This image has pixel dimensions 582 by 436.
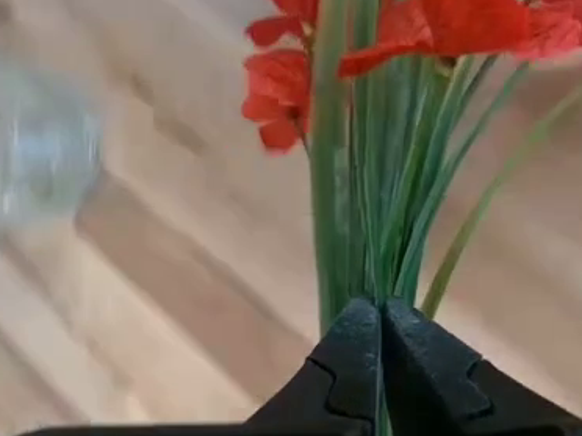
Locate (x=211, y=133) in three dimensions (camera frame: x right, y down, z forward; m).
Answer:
(-0.034, -0.037, 0.225)

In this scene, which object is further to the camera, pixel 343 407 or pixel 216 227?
pixel 216 227

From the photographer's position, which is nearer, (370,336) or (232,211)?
(370,336)

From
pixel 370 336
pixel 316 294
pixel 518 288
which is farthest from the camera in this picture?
pixel 316 294

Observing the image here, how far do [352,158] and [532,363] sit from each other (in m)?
0.113

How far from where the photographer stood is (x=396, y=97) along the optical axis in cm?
12.4

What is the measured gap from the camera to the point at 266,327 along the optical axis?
227mm

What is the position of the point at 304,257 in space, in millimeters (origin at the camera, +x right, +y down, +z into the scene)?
(6, 16, 213)

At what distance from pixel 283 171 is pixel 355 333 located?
0.446ft

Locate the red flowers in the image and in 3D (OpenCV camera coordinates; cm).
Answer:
(445, 8), at (3.5, -4.7, 11.1)

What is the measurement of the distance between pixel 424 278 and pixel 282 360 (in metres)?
0.077

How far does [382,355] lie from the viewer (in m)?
0.087

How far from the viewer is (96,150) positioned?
25.6cm

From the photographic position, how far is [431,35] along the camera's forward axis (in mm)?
112

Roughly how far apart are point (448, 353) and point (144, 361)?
219mm

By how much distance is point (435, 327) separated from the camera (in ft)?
0.280

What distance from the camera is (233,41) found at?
21.4 cm

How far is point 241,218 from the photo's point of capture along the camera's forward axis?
0.736 feet
